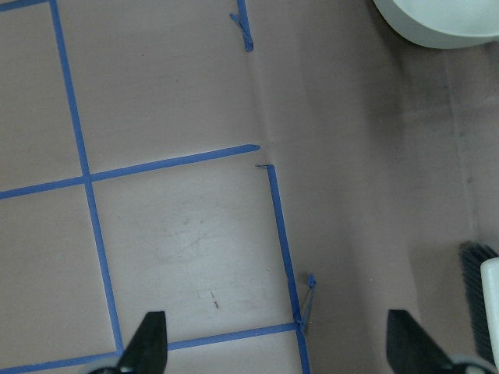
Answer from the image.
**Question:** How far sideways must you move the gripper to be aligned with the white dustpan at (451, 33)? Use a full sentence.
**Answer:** The left/right gap between the gripper fingers and the white dustpan at (451, 33) measures 191 millimeters right.

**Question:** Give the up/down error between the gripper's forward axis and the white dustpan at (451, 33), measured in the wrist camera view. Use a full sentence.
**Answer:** In the wrist view, the vertical jog that puts the tool tip in line with the white dustpan at (451, 33) is 193 millimeters up.

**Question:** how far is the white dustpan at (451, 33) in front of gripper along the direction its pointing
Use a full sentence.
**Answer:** Along the gripper's pointing direction, the white dustpan at (451, 33) lies ahead of the fingertips by 236 millimeters.

